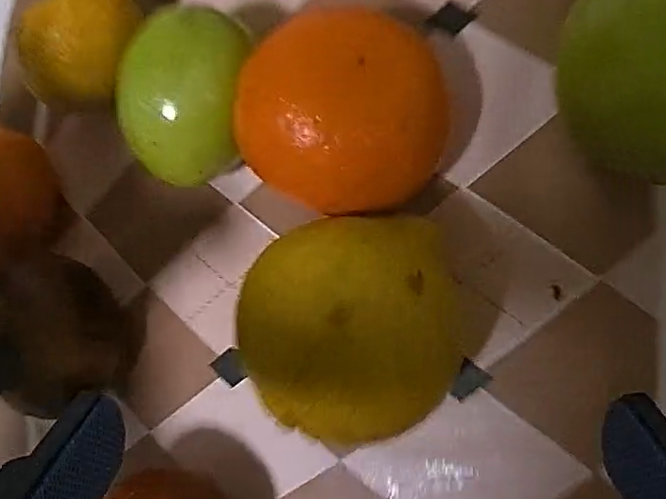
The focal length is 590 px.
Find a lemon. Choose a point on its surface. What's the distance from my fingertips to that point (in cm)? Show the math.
Where the fingertips would meet: pixel (365, 394), depth ≈ 12.9 cm
Lemon: pixel (347, 327), depth ≈ 13.5 cm
Ahead = object depth - fingertip depth = 13.5 - 12.9 = 0.6 cm
Right of the fingertips ≈ -0.4 cm
Down from the fingertips ≈ -1.4 cm
Distance = √(ahead² + right² + down²) = √(0.6² + (-0.4)² + (-1.4)²) = 1.6 cm
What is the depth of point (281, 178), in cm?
15.5
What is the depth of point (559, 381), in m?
0.16
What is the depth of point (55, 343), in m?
0.18
